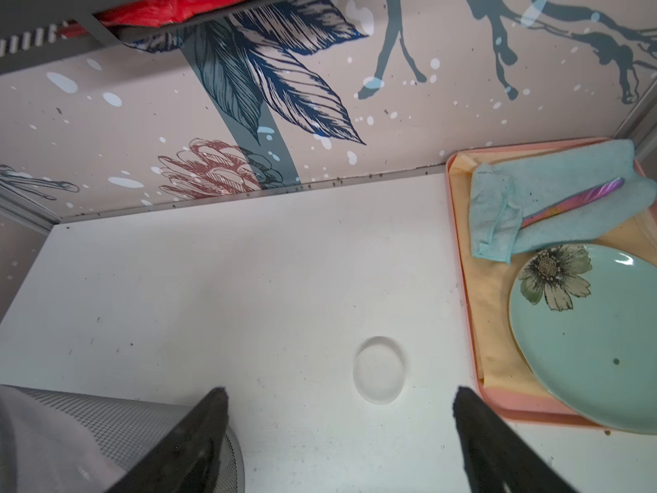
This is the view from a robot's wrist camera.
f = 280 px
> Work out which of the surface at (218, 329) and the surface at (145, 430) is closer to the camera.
The surface at (145, 430).
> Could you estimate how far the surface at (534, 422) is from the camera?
30.2 cm.
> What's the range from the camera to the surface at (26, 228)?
66.9 cm.
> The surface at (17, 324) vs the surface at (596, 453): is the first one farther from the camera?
Yep.
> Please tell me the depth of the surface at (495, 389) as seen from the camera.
32.2 cm.
